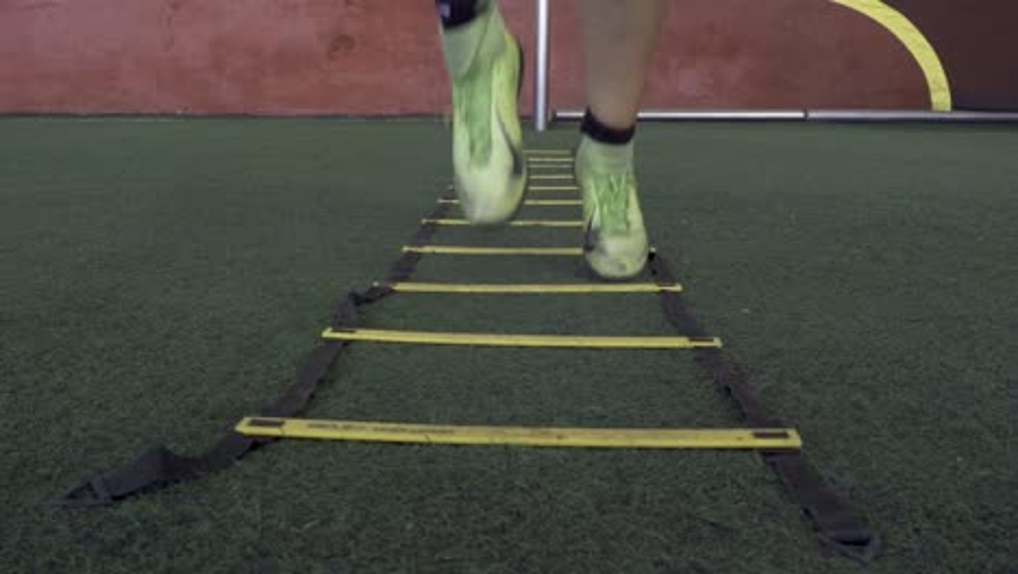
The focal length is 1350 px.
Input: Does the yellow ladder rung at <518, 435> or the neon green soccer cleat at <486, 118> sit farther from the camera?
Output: neon green soccer cleat
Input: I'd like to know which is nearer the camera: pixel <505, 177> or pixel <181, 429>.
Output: pixel <181, 429>
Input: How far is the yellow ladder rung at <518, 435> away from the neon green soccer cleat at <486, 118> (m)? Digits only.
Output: 0.51
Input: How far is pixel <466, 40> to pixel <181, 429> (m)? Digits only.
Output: 0.57
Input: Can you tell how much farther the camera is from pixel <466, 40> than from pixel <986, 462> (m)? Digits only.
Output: 0.38
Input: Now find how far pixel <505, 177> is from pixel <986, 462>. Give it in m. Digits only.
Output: 0.66
